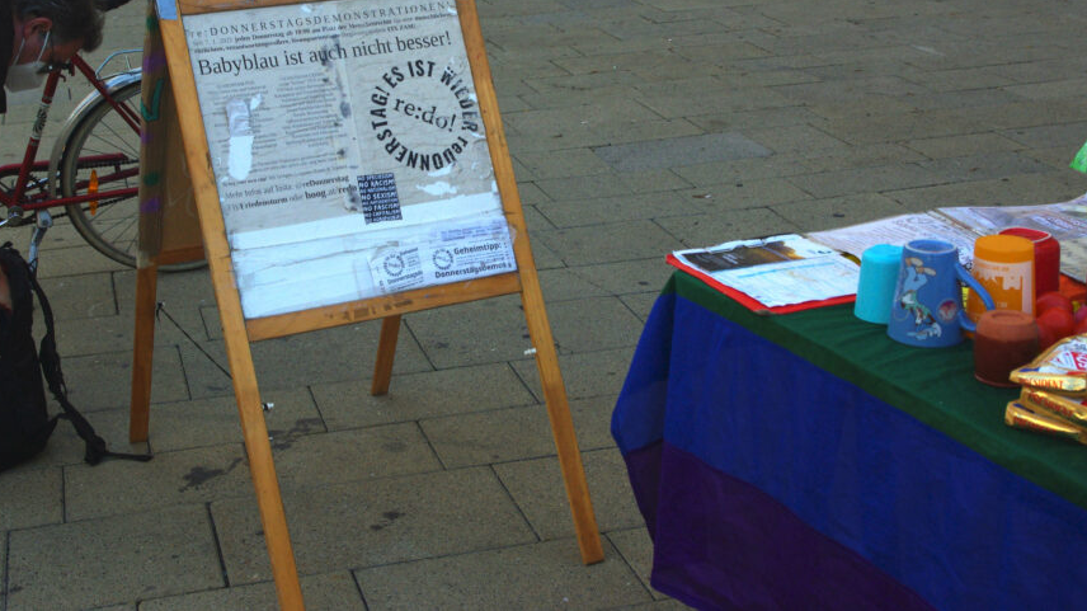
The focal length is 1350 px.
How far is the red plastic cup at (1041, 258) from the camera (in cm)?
219.3
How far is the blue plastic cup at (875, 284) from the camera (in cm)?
216.6
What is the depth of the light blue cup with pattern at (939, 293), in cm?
208.6
